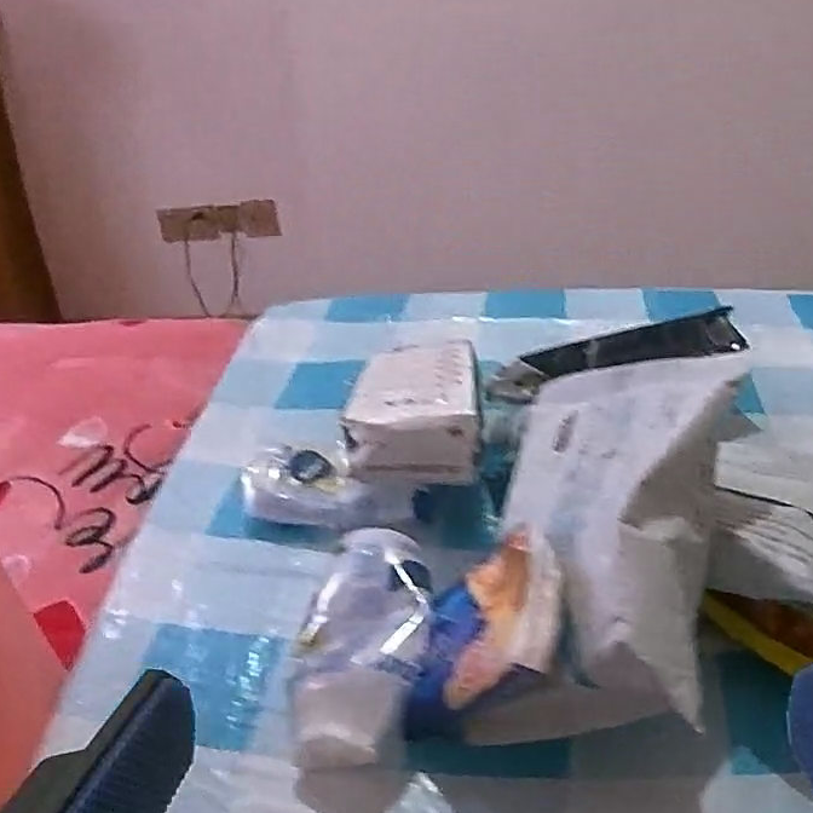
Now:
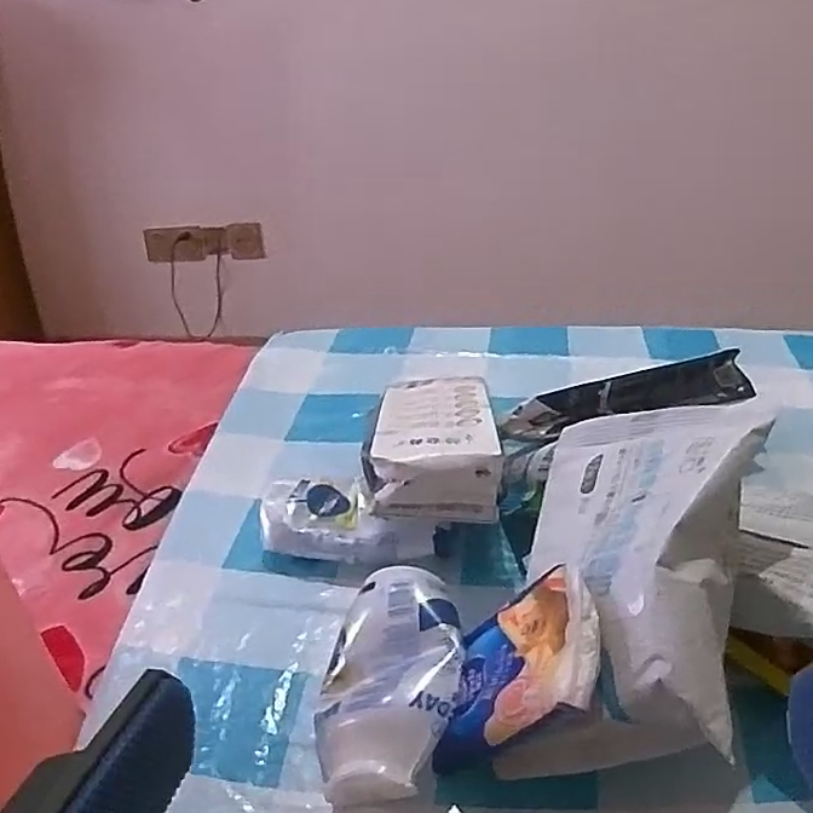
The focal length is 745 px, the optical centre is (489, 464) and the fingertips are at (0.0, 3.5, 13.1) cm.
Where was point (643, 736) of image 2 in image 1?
[607, 701]
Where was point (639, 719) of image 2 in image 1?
[601, 683]
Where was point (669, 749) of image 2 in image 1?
[636, 715]
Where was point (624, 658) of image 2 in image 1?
[587, 620]
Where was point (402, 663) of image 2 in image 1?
[369, 626]
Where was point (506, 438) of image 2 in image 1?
[489, 399]
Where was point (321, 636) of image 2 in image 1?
[296, 601]
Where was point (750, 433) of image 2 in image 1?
[723, 385]
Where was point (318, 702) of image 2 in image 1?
[289, 666]
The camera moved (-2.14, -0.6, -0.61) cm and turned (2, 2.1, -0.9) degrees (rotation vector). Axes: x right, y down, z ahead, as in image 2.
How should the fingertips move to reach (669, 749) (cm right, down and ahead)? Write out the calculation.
In image 1: (636, 715)
Lens distortion: too large to triangulate
Depth ~ 20.9 cm
Right of the camera ~ 5.5 cm
Down from the camera ~ 8.6 cm
From the fingertips = (right, down, depth) - fingertips = (5.5, 8.6, 20.9) - (0.0, 3.5, 13.1) = (5.5, 5.1, 7.8) cm
If I closed now, would that point be between the fingertips? no
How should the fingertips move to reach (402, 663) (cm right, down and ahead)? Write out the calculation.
In image 1: (369, 626)
Lens distortion: small
Without the rotation = (369, 626) rotated by (-2, -2.1, 0.9) degrees = (337, 652)
Parallax in x = 337 - 402 = -65 px
Pixels from centre = 337 - 489 = -152 px
Depth = (focal length * move right - pixels from centre * move ahead) / parallax = (745 * (-2.14) - (-152) * (-0.61)) / (-65) = (-1594.3 - 92.72) / (-65) = -1687.02 / (-65) = 26.0 cm
Right of the camera ~ -3.1 cm
Down from the camera ~ 7.2 cm
From the fingertips = (right, down, depth) - fingertips = (-3.1, 7.2, 26.0) - (0.0, 3.5, 13.1) = (-3.1, 3.7, 12.9) cm
If I closed now, would that point be between the fingertips? no
